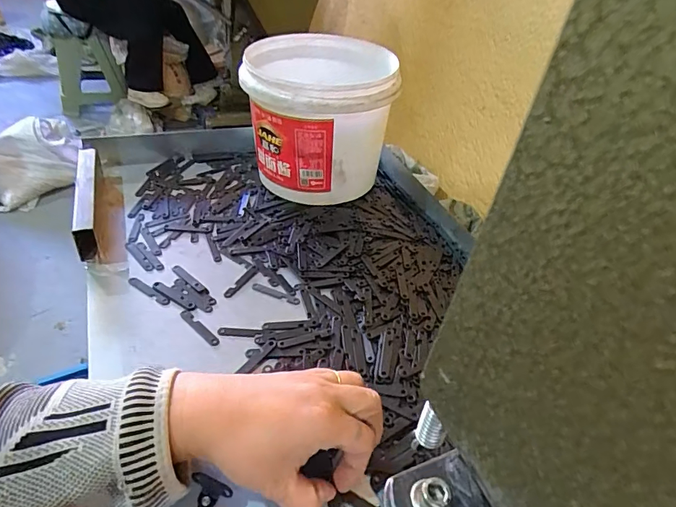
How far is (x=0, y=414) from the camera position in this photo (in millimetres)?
263

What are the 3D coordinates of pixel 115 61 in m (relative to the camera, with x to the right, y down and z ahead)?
(-1.125, -0.968, 2.258)

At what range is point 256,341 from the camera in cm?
39.6

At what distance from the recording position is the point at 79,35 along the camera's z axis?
7.044ft

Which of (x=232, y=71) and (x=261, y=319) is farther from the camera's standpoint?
(x=232, y=71)

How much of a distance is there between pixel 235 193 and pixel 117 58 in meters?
2.09

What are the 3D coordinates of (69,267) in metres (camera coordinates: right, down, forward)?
(-0.908, 0.048, 1.513)

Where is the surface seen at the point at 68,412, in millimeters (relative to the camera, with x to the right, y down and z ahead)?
(-160, 94, 265)

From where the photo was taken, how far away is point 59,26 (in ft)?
7.16

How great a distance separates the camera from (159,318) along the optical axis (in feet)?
1.34

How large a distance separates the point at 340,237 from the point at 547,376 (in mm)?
458

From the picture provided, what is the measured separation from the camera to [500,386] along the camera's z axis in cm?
7.8

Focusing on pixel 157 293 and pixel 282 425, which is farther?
pixel 157 293

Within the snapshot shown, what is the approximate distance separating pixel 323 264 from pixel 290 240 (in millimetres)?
53

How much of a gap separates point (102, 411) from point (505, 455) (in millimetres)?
253

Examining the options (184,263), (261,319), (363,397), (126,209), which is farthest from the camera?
(126,209)

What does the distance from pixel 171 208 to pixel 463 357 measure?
0.51m

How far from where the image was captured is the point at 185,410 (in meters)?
0.26

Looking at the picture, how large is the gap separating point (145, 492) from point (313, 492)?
0.10m

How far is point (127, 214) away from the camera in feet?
1.70

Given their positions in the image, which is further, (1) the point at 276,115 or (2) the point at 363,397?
(1) the point at 276,115

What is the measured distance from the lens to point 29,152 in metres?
1.73

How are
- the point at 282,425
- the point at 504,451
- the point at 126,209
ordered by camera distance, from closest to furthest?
1. the point at 504,451
2. the point at 282,425
3. the point at 126,209
